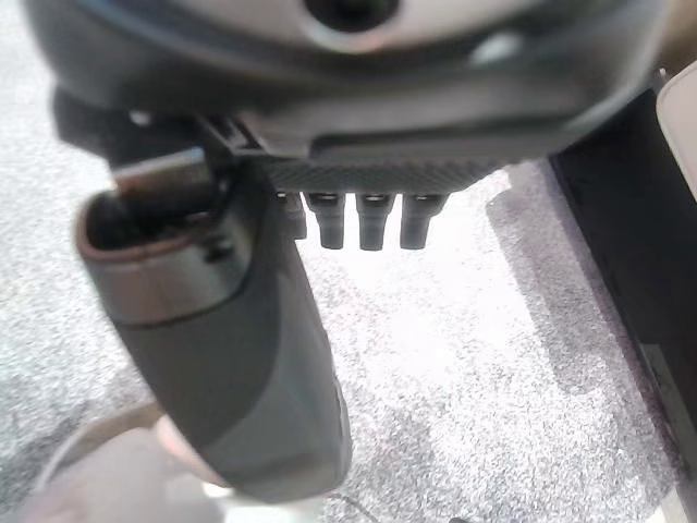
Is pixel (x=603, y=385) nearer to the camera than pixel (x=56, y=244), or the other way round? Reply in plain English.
Should be pixel (x=56, y=244).
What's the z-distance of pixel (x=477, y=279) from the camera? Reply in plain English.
Maybe 548 millimeters.
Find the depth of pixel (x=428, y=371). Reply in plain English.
510 millimeters.
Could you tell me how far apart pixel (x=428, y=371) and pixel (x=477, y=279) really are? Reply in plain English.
approx 171 millimeters
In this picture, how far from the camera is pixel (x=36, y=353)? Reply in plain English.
Around 438 millimeters.
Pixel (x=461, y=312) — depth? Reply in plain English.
Pixel (x=461, y=312) sits about 534 millimeters away.
